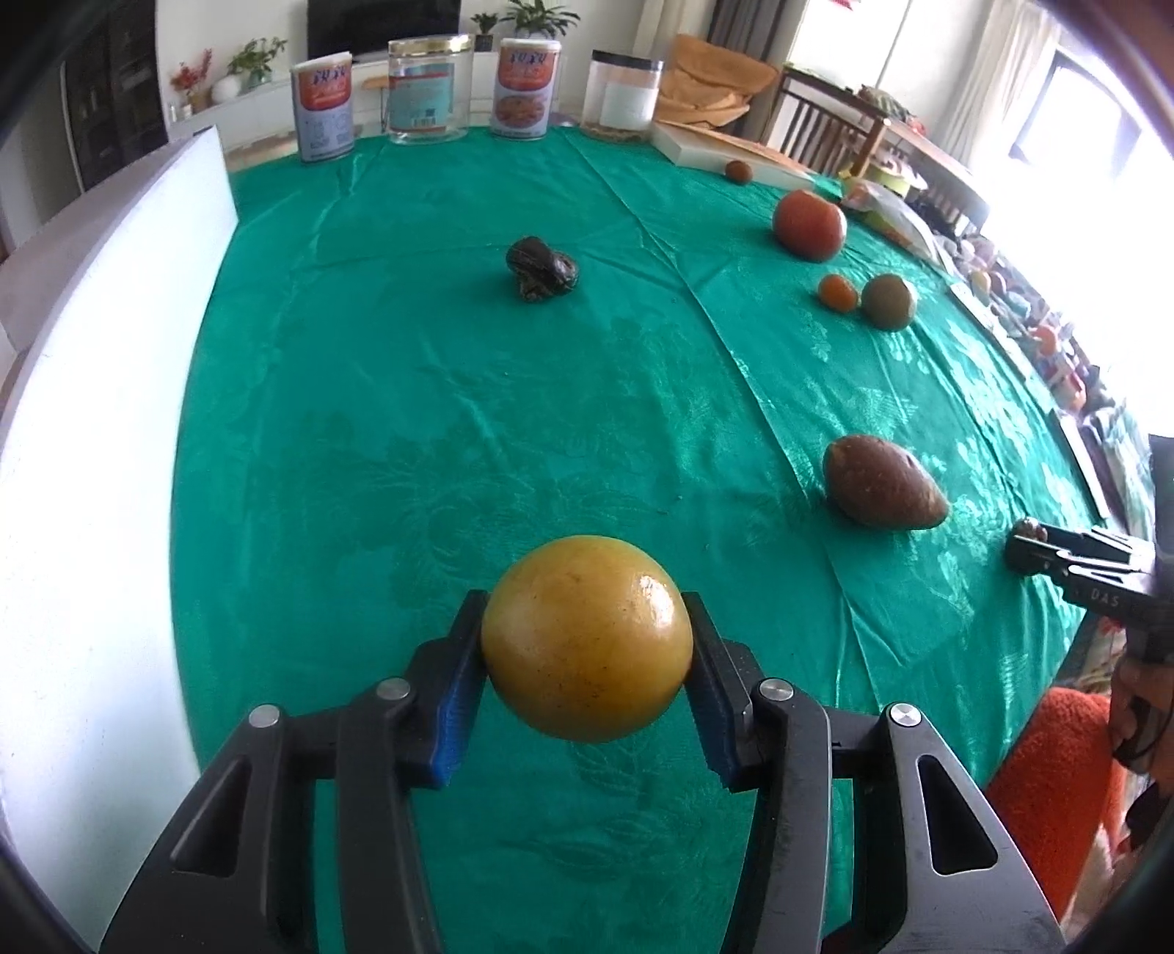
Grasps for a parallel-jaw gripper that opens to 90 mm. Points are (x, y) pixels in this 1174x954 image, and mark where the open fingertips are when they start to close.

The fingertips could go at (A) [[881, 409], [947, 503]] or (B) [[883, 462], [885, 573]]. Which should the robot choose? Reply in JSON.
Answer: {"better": "B", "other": "misses"}

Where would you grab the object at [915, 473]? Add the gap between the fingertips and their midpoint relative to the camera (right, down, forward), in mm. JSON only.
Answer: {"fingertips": [[817, 429], [923, 572]], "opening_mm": 90, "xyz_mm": [140, 7, 184]}

